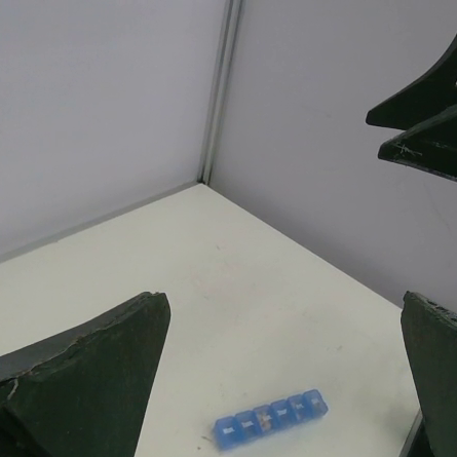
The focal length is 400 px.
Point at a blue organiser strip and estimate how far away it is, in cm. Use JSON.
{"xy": [236, 430], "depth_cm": 54.6}
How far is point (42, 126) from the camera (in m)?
0.65
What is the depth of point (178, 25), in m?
0.76
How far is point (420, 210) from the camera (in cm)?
80.9
